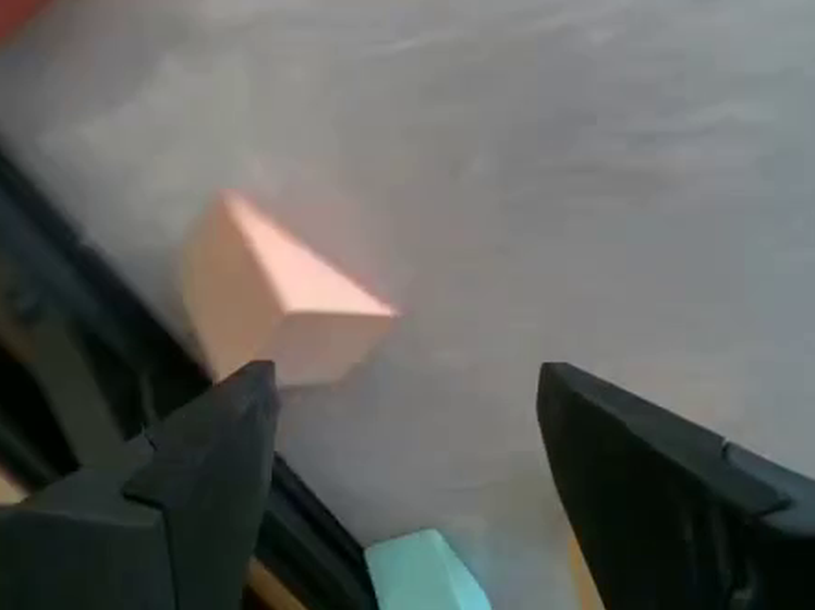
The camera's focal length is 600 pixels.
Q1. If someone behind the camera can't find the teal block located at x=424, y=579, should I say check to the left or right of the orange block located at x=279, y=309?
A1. Right

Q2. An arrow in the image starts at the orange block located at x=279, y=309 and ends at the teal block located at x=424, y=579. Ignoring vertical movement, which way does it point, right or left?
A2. Right

